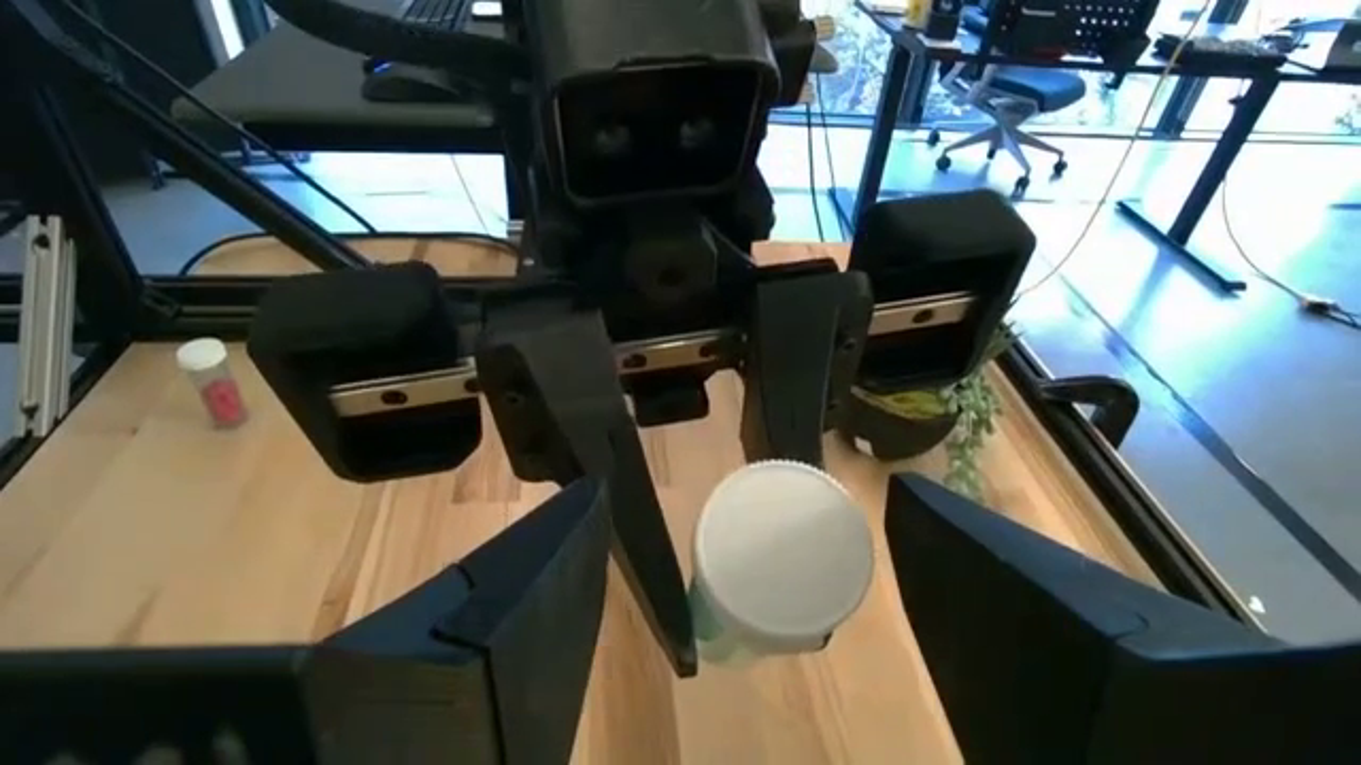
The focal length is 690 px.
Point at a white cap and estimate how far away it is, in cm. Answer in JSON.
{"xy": [781, 534], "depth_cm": 11.0}
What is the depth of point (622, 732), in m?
0.343
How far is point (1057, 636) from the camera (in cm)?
6.5
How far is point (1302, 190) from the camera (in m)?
3.502
